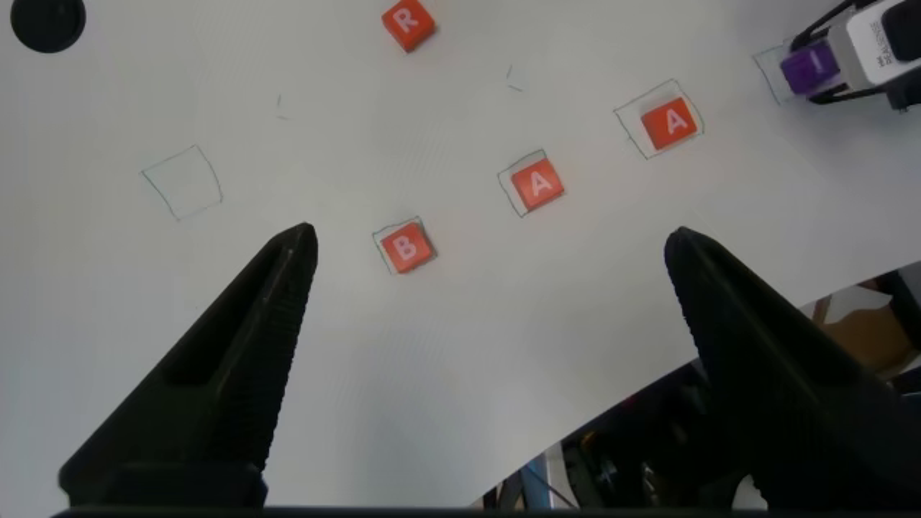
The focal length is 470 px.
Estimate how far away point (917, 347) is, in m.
1.093
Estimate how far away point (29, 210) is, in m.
0.369
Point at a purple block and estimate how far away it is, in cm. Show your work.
Position in the image: (810, 65)
Edges: (801, 49), (819, 85)
Size in the image = √((819 − 801)² + (85 − 49)²) = 40 px
Real size ≈ 3.1 cm
Depth = focal length × real size / size in the image = 470 × 3.1 / 40 = 36.4 cm
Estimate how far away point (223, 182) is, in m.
0.369
